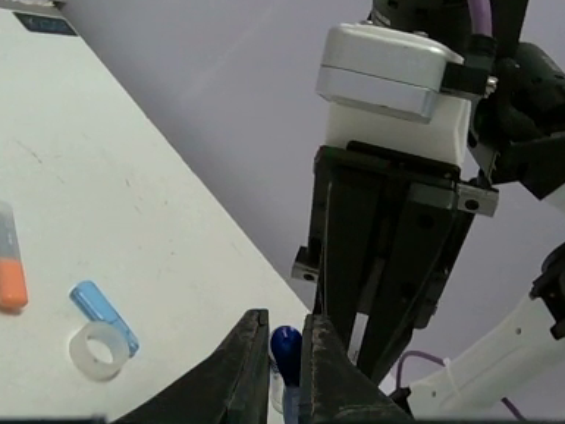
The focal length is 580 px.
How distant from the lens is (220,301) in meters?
0.738

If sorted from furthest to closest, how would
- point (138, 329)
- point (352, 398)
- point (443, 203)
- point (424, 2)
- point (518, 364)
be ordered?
point (138, 329) → point (518, 364) → point (424, 2) → point (443, 203) → point (352, 398)

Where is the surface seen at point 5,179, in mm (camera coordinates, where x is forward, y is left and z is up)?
(595, 279, 31)

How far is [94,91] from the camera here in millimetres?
838

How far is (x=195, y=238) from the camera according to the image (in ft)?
2.595

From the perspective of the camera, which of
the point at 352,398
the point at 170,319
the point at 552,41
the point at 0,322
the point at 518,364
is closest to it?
the point at 352,398

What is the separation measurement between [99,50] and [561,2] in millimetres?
697

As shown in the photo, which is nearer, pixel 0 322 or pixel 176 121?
pixel 0 322

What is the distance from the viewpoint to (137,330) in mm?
592

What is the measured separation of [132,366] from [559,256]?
421 mm

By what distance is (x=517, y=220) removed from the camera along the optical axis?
82.6 centimetres

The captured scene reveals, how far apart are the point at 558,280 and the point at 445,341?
16.02 inches

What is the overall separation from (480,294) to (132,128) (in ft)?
1.892

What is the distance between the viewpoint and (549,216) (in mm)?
813

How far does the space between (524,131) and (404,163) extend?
4.31 inches

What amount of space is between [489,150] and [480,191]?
3.50 inches

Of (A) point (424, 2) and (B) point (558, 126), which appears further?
(B) point (558, 126)

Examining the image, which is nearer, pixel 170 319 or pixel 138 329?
pixel 138 329

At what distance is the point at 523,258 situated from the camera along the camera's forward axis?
0.836 m

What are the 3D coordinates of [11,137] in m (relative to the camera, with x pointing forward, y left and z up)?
(0.646, 0.294, 0.080)

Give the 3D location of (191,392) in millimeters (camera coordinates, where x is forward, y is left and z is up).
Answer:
(90, 14, -29)

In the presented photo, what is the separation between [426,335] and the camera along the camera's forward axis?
0.914 meters

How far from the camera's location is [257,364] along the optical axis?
0.105 metres
